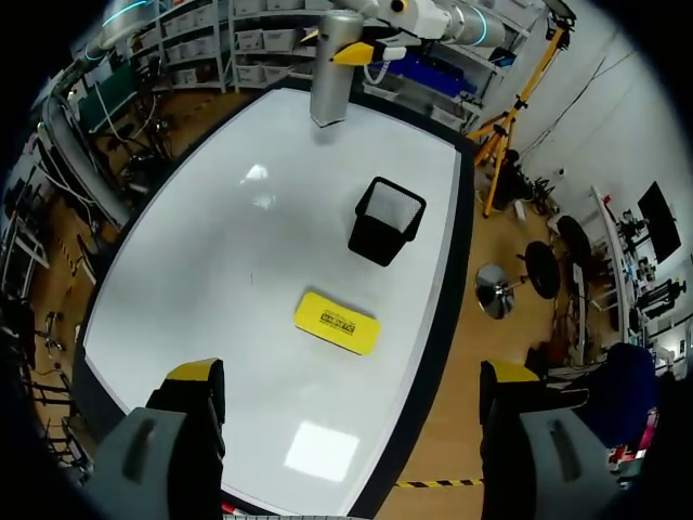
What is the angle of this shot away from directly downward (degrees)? About 24°.
